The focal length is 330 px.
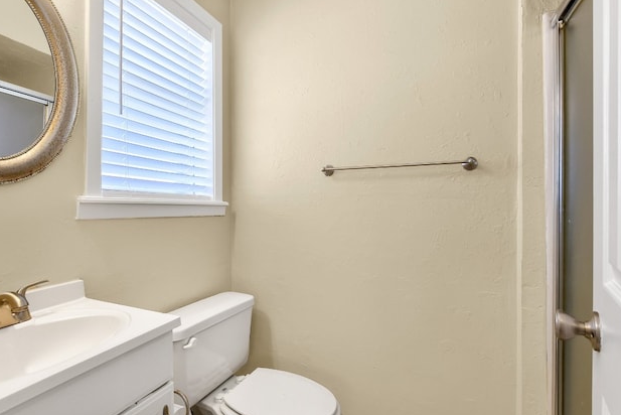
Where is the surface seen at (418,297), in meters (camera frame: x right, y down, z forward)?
(0.45, 0.38, 1.40)

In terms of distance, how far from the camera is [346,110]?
1523 millimetres

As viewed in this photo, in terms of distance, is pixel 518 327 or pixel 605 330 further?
pixel 518 327

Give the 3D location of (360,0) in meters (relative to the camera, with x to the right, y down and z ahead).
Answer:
(0.23, -0.93, 1.50)

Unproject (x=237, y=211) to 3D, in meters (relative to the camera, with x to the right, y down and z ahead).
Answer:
(-0.39, 0.02, 1.79)

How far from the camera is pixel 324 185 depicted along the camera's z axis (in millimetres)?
1578

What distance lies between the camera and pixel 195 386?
125 centimetres

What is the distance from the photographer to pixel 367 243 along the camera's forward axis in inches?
58.7

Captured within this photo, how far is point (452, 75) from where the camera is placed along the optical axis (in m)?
1.34

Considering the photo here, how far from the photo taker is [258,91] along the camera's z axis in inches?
68.0

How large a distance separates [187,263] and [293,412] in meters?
0.76

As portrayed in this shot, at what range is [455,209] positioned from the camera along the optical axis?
1.34 meters

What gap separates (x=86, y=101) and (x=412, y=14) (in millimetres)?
1298

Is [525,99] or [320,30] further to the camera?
[320,30]

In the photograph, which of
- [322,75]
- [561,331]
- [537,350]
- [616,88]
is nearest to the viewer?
[616,88]

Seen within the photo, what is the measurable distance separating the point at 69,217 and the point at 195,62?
36.5 inches

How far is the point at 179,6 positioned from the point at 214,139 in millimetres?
590

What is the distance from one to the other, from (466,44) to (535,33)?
9.0 inches

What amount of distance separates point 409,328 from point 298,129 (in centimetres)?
103

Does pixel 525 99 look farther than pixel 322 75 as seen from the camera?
No

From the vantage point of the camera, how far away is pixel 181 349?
118cm

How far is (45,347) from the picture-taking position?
2.92 feet

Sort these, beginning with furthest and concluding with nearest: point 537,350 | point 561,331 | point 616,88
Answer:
point 537,350
point 561,331
point 616,88
